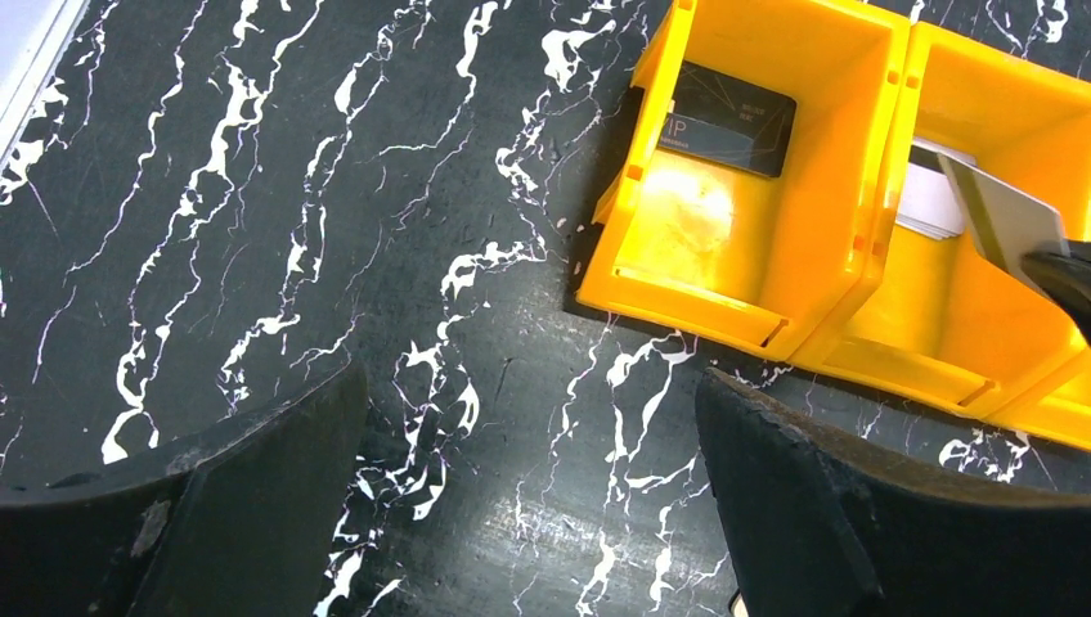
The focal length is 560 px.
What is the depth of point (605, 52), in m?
0.340
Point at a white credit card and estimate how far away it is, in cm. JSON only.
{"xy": [1017, 228], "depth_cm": 22.4}
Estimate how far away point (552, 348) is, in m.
0.319
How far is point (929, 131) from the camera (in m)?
0.341
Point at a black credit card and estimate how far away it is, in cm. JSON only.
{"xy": [728, 118], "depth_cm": 33.6}
